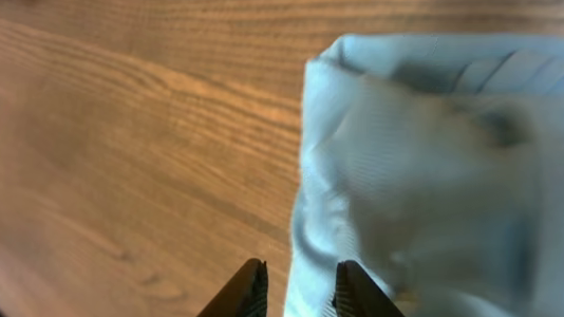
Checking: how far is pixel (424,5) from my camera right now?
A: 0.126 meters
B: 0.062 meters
A
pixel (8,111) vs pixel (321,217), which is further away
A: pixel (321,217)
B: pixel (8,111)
B
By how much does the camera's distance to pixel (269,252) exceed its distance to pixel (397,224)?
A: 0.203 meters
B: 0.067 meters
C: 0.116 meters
B
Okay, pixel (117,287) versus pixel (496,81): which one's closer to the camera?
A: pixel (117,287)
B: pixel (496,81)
B
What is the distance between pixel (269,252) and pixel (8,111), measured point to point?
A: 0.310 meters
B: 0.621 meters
A
